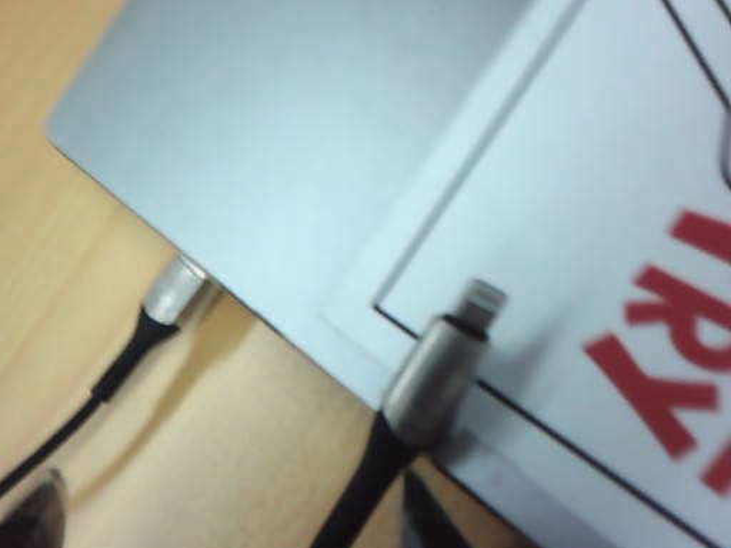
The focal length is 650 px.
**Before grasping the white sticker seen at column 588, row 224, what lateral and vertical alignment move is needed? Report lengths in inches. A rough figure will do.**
2 right and 1 up

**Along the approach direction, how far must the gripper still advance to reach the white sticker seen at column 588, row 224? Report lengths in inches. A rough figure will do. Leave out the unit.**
1

